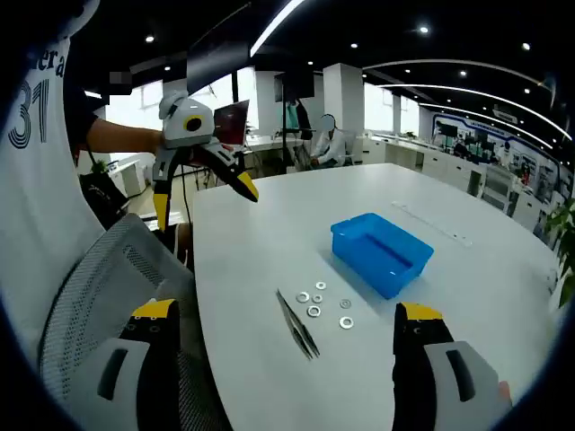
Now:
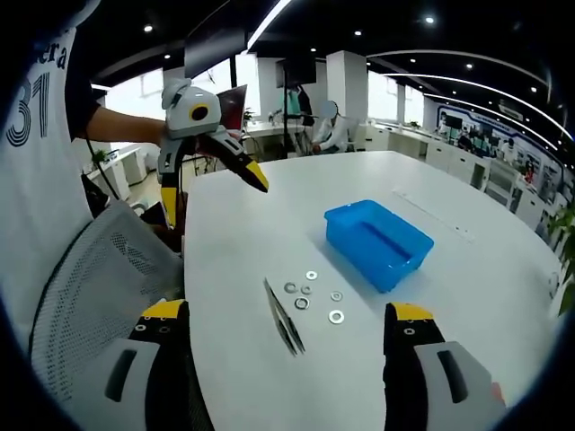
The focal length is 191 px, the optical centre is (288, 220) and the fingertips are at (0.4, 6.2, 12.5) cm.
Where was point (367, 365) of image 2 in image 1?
[376, 366]
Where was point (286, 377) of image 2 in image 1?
[301, 381]
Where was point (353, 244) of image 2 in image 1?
[358, 255]
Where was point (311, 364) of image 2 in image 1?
[324, 367]
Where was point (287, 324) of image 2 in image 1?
[302, 331]
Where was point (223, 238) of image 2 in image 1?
[232, 252]
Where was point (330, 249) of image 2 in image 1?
[336, 260]
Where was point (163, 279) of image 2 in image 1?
[174, 290]
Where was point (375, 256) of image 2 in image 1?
[379, 265]
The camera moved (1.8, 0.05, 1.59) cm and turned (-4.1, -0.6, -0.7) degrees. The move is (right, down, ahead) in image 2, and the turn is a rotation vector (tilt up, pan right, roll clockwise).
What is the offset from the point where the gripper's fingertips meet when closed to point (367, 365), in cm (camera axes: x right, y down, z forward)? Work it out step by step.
Same point in image 1: (376, 366)
Lens distortion: too large to triangulate
Depth by eye: about 15.2 cm
Right of the camera: about 8.7 cm
Down from the camera: about 16.1 cm
Offset = (right, down, depth) - fingertips = (8.7, 16.1, 15.2) - (0.4, 6.2, 12.5) = (8.3, 9.9, 2.7) cm
If I closed now, would that point be between the fingertips? no
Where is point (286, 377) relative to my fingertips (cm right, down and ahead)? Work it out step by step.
Same point in image 1: (301, 381)
Lens distortion: too large to triangulate
Depth by eye: about 14.9 cm
Right of the camera: about -0.3 cm
Down from the camera: about 16.5 cm
Offset = (right, down, depth) - fingertips = (-0.3, 16.5, 14.9) - (0.4, 6.2, 12.5) = (-0.7, 10.3, 2.4) cm
If I closed now, would that point be between the fingertips? no
